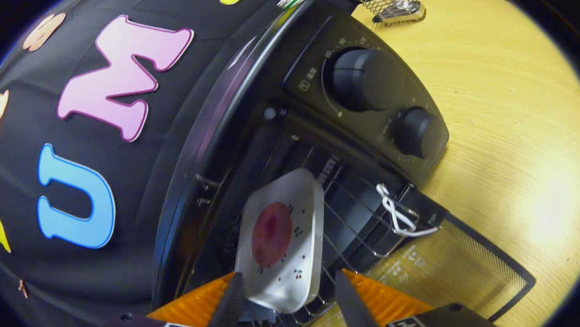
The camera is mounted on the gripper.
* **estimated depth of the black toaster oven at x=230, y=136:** 8.8cm.
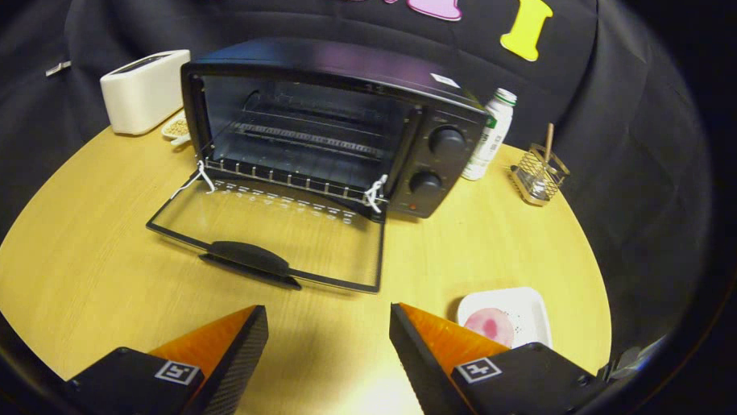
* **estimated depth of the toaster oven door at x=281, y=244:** 28.5cm.
